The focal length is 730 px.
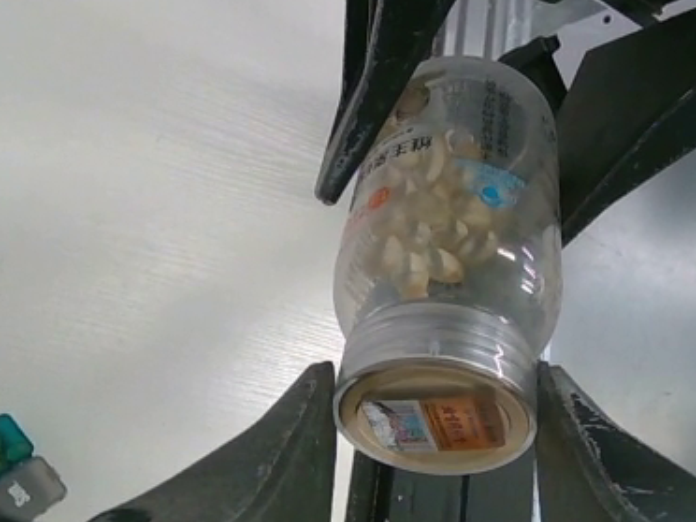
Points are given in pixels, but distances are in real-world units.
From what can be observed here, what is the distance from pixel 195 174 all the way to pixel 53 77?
108 millimetres

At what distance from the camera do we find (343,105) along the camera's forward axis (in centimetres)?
18.5

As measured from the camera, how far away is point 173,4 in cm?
57.0

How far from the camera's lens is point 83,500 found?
0.439 meters

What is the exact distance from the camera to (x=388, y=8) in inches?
6.13

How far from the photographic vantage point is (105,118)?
0.521 metres

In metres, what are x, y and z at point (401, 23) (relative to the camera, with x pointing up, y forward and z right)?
(0.050, 0.157, 0.012)

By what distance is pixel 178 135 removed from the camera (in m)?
0.537

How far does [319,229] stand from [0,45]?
0.775 feet

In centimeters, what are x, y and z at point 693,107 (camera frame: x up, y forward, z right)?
(3.4, 15.4, 7.6)

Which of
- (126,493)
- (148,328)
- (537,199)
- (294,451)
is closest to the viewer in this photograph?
(294,451)

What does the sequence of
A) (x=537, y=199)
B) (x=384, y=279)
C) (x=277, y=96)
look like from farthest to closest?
(x=277, y=96) > (x=537, y=199) > (x=384, y=279)

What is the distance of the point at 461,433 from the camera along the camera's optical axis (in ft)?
0.460

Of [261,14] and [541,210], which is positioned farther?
[261,14]

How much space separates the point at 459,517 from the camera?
51.5 cm

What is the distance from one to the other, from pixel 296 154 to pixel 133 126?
4.53 inches

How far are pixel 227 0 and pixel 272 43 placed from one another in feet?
0.150

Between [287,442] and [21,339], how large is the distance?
0.400 meters

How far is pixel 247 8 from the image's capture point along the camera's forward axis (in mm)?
594

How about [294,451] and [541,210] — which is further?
[541,210]

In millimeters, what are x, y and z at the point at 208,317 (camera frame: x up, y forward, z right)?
(-38, 502, -91)

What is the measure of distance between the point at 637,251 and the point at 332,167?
55.5cm

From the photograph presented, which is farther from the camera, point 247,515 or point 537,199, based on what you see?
point 537,199
